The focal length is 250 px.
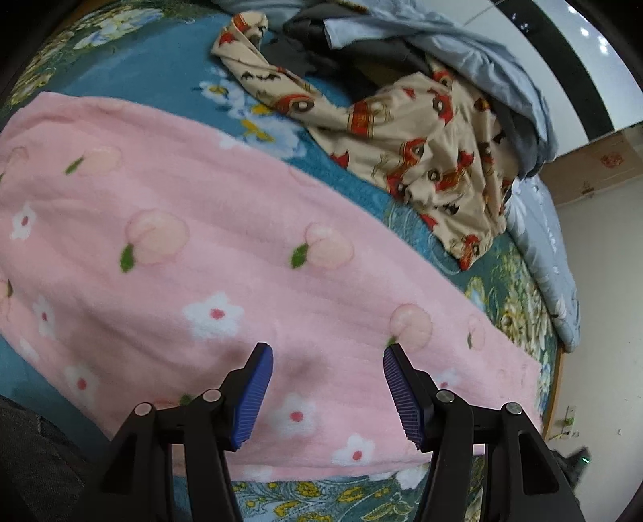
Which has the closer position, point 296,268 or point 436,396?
point 436,396

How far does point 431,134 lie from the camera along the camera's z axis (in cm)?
22.9

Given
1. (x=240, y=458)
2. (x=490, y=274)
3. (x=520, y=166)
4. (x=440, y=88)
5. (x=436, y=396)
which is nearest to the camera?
(x=436, y=396)

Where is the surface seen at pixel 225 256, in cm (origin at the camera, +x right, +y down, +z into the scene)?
(-6.1, -1.6, 14.7)

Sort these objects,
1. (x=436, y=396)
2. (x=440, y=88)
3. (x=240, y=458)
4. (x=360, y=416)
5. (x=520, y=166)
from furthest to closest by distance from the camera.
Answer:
(x=520, y=166) > (x=440, y=88) > (x=360, y=416) > (x=240, y=458) > (x=436, y=396)

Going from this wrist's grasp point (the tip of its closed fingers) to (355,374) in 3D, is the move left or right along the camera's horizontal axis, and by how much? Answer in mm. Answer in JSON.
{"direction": "right", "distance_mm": 23}

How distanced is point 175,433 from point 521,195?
79.6 centimetres

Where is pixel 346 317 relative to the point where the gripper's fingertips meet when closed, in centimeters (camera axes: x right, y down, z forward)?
(1.7, -1.0, 4.5)

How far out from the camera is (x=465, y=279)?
1.040 ft

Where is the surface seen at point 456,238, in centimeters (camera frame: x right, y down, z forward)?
(18.3, -6.1, 30.4)

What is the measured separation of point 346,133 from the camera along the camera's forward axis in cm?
24.1

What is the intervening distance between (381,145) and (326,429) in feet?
0.905

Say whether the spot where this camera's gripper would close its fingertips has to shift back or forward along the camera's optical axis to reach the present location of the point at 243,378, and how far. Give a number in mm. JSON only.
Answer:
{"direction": "back", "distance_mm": 44}

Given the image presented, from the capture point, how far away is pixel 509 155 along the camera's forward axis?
0.856 feet

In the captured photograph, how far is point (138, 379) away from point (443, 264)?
1.087 ft

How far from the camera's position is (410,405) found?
0.080 m

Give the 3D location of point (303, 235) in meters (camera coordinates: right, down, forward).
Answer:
(-0.014, -0.033, 0.175)

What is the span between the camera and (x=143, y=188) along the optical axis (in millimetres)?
126

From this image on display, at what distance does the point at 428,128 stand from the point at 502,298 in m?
0.328

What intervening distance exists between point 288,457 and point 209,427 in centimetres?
10.0

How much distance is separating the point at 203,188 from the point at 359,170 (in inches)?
6.79

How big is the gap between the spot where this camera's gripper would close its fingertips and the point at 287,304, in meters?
0.041

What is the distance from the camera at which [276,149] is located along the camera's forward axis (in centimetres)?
22.0

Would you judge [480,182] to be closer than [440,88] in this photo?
No

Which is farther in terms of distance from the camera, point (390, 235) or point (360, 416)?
point (390, 235)

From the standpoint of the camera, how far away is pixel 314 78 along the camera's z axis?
267 millimetres

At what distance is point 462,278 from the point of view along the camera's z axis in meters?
0.313
